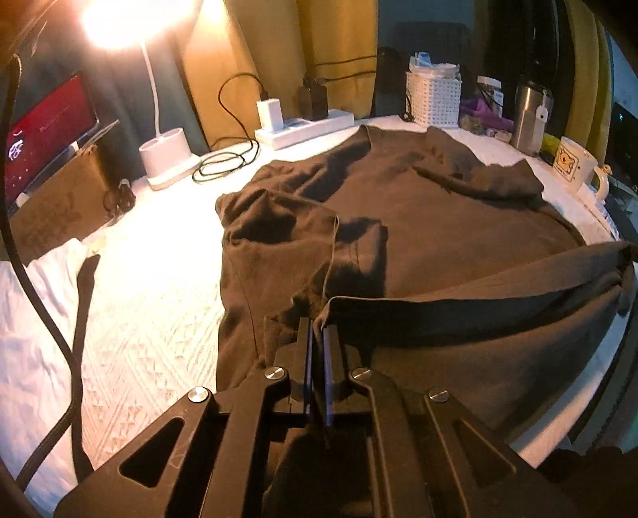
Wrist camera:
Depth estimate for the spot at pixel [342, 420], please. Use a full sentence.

In this image, the depth of the spot at pixel [342, 420] is roughly 6.3 centimetres.

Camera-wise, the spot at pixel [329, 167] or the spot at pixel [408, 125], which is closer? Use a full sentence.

In this photo, of the spot at pixel [329, 167] and the spot at pixel [408, 125], the one closer to the camera is the spot at pixel [329, 167].

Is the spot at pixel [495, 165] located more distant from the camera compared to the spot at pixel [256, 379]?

yes

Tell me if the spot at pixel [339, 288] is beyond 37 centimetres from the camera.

no

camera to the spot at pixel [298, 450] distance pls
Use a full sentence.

As far as I can tell, the spot at pixel [298, 450] is 10.2 centimetres from the camera.

